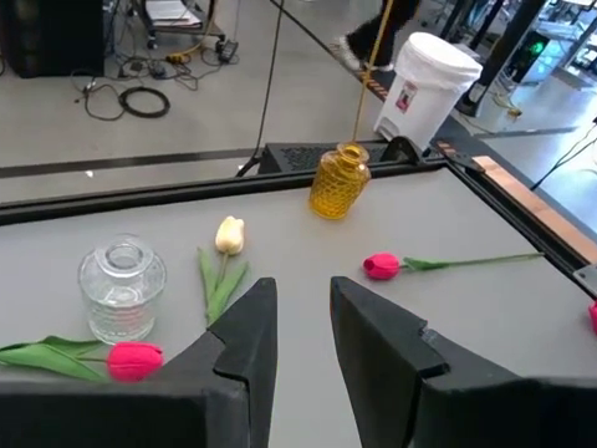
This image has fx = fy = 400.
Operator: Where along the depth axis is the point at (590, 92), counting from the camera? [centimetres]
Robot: Approximately 496.3 cm
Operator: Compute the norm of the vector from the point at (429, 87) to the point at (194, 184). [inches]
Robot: Approximately 83.6 in
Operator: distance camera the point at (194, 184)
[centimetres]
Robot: Approximately 52.4 cm
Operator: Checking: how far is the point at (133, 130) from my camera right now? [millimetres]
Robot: Approximately 2003 mm
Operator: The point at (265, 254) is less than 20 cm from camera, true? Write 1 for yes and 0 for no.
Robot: 0
